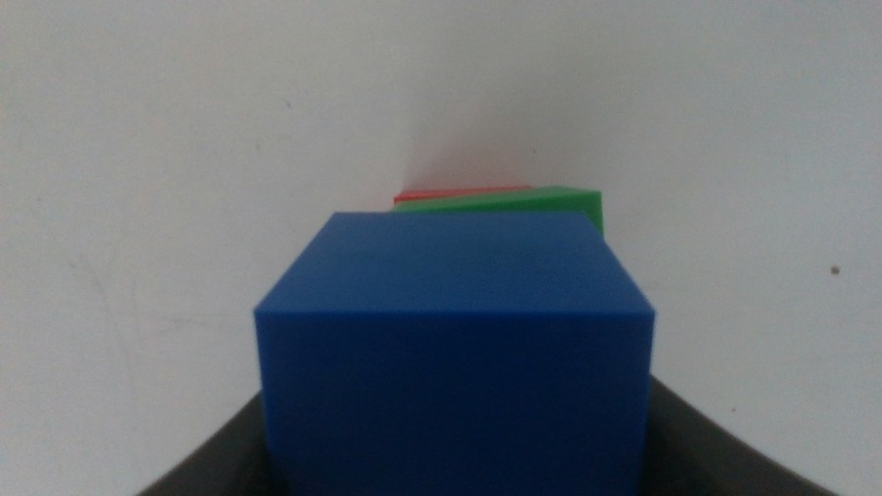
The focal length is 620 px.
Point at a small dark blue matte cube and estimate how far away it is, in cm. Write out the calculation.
Pixel: (455, 324)
Edges: (259, 354), (649, 354)
Size in pixels = 649 - 259 = 390 px
True size ≈ 5.7 cm
Distance = focal length · true size / size in pixels = 620 · 5.7 / 390 = 9.1 cm
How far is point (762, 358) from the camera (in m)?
0.246
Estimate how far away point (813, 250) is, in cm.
24.2
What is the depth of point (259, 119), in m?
0.236
